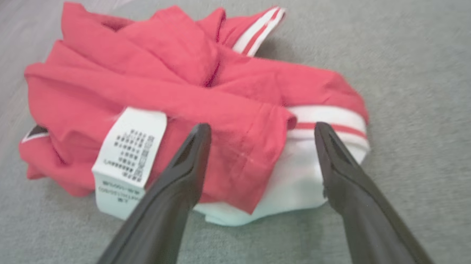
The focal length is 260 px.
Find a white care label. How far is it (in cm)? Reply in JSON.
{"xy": [132, 154], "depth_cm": 11.3}
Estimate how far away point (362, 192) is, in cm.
7.0
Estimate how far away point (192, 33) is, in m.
0.164
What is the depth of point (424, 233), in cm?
11.5
